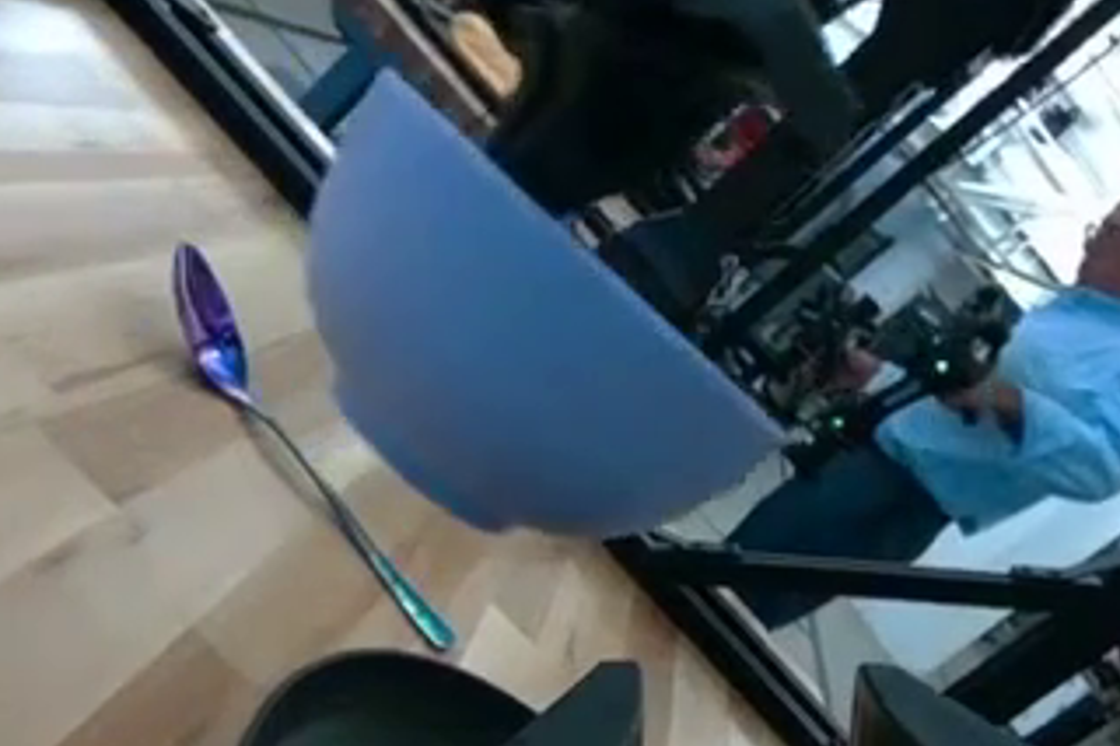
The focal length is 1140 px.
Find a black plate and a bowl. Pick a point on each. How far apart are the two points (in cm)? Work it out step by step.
Black plate: at (379, 726), depth ≈ 38.7 cm
Bowl: at (533, 397), depth ≈ 24.9 cm
Difference across the image ≈ 11.8 cm
Depth difference = 38.7 - 24.9 = 13.8 cm
Distance = √(difference across the image² + depth difference²) = √(11.8² + 13.8²) = 18.2 cm
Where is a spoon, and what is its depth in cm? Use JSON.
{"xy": [201, 299], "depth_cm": 49.0}
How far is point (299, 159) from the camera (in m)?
0.74
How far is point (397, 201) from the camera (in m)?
0.25
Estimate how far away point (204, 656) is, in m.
0.37
